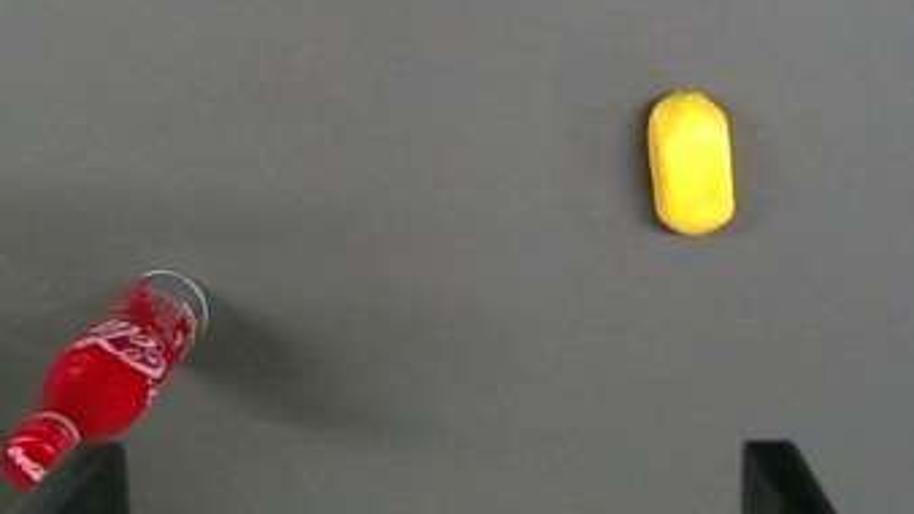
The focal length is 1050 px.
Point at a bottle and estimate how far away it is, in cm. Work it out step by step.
Pixel: (101, 385)
Endpoints: (69, 348), (136, 415)
Span in the image = √((136 − 69)² + (415 − 348)²) = 95 px
Real span ≈ 4.8 cm
Depth = focal length × real span / span in the image = 1050 × 4.8 / 95 = 53.1 cm
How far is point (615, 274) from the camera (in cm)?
63.5
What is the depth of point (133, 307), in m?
0.58
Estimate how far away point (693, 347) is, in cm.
64.4
